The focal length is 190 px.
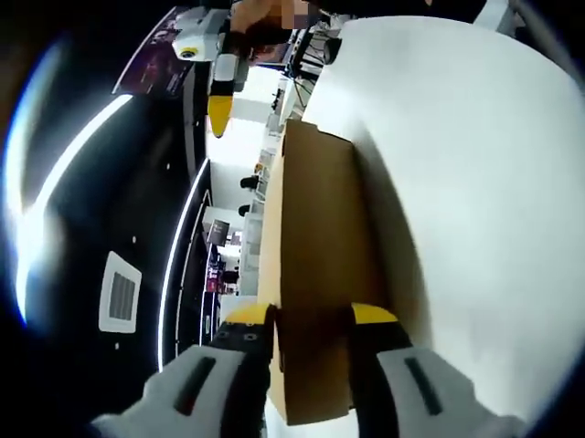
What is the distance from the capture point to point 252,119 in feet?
15.477

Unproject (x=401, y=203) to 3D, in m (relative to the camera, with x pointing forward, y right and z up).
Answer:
(0.149, 0.083, 0.016)

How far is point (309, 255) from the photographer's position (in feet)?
0.451

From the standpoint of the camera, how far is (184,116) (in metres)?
3.410

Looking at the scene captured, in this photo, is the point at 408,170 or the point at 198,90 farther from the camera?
the point at 198,90

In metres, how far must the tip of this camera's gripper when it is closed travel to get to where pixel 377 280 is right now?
0.068

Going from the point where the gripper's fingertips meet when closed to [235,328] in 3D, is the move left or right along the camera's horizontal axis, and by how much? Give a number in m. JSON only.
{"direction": "left", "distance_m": 0.032}

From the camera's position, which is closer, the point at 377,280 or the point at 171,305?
the point at 377,280

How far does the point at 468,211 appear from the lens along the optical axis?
87 mm

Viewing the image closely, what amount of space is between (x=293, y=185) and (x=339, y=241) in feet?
0.197

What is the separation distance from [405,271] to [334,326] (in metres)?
0.069

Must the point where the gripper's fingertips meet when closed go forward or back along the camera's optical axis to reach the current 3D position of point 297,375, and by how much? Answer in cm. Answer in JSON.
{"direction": "back", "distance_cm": 3.0}

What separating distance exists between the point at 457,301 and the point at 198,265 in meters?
6.597

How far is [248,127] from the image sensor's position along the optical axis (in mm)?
4873

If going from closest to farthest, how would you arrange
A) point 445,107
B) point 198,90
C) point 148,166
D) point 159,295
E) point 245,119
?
1. point 445,107
2. point 148,166
3. point 159,295
4. point 198,90
5. point 245,119

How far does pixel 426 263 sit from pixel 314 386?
11.5 centimetres

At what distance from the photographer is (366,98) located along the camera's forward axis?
21.9cm

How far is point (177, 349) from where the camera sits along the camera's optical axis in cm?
349.6

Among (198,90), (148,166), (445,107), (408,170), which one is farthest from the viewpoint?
(198,90)

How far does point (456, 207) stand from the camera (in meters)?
0.096

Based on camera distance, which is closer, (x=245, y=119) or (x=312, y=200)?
(x=312, y=200)

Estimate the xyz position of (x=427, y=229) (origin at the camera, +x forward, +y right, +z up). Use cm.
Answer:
(11.9, 8.9, -0.5)

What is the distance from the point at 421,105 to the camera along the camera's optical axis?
12.5cm

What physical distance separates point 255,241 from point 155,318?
366.6 centimetres

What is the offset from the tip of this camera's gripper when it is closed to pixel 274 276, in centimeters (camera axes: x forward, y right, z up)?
(1.6, -2.0, 1.0)

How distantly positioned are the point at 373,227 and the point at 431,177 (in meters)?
0.075

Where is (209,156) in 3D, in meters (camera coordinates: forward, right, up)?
(5.445, -3.098, 2.163)
